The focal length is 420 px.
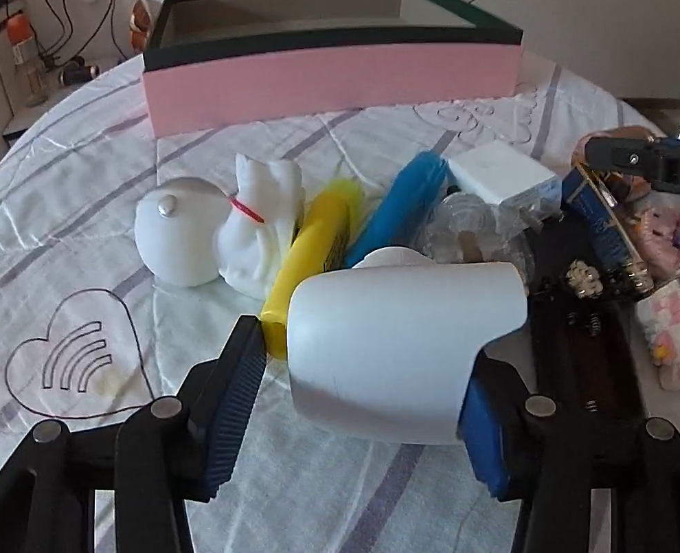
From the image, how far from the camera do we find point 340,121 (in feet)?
0.862

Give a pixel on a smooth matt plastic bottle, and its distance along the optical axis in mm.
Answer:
(400,347), 92 mm

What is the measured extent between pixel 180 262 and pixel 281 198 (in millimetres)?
44

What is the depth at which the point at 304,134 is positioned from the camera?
0.819 ft

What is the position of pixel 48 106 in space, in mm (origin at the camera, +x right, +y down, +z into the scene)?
(-784, -417, 863)

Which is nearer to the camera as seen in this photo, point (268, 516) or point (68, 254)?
point (268, 516)

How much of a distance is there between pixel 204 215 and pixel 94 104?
228 mm

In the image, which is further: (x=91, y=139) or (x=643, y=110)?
(x=643, y=110)

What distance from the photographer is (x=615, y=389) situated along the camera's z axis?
0.412 feet

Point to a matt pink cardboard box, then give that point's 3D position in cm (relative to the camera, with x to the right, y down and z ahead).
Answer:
(332, 86), at (-0.6, -12.4, 25.9)

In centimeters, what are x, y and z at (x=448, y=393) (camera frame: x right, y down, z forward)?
(2.4, 2.7, 9.2)

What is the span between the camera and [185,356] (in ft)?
0.474

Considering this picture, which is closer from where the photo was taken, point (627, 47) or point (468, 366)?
point (468, 366)

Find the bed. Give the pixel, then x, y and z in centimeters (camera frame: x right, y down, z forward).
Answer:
(84, 204), at (-13.8, -3.4, 19.7)

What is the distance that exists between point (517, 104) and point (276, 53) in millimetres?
192

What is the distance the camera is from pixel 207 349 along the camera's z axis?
0.483 feet

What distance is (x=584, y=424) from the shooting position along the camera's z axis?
68 millimetres

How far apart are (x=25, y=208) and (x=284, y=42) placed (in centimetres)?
18.7

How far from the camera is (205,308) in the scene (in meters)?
0.160

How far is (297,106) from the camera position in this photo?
0.263 m
